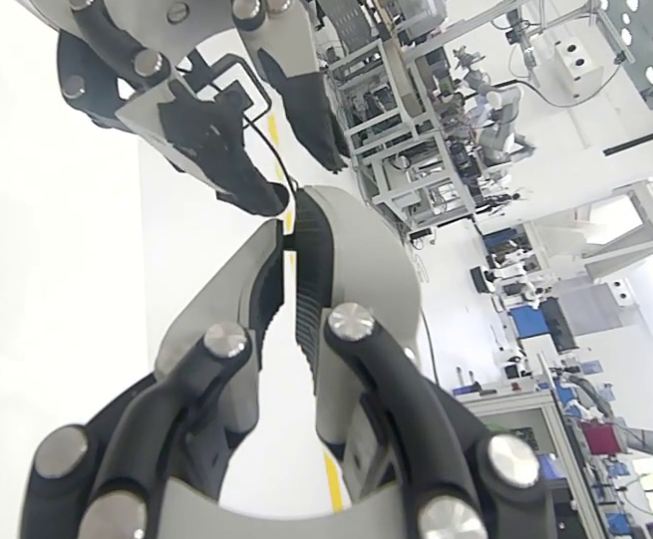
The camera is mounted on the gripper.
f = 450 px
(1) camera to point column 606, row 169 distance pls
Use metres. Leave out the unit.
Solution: 6.511
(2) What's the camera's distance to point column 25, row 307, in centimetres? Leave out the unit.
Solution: 38.0
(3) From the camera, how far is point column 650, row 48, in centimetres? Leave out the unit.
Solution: 625.1
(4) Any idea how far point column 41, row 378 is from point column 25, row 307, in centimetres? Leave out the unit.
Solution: 6.4
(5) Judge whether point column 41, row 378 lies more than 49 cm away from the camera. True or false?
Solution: False.
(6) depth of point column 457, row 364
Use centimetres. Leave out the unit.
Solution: 527.5
